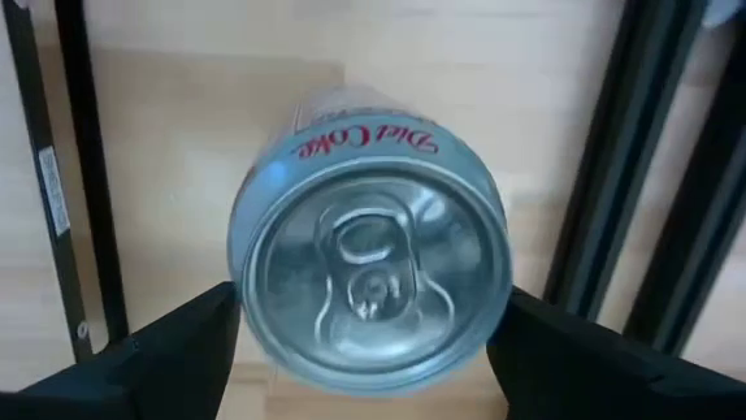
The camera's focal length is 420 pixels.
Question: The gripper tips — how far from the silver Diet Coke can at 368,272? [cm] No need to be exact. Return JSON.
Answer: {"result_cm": 2}

